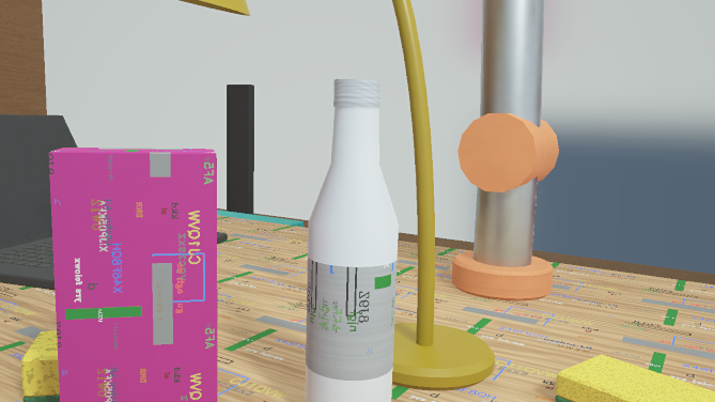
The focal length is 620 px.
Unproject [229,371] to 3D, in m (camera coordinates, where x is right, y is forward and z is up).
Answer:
(-0.105, 0.497, -0.139)

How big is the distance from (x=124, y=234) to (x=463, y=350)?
0.988ft

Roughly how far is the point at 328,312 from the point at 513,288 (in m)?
0.39

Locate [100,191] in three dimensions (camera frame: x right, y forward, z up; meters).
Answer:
(-0.141, 0.331, 0.005)

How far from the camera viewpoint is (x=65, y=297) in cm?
33.4

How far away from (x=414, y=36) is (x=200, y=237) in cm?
25.1

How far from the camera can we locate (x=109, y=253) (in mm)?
337

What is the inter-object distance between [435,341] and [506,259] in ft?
0.79

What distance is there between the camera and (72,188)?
32.7 centimetres

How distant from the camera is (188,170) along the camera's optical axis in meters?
0.34

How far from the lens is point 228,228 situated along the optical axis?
44.21 inches

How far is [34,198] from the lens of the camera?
0.94m

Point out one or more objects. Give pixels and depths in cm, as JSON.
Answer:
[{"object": "box", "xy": [136, 304], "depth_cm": 34.5}, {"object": "bottle", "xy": [352, 277], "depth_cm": 38.6}]

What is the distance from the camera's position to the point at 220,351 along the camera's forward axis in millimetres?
539

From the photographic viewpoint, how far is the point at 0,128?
937 millimetres
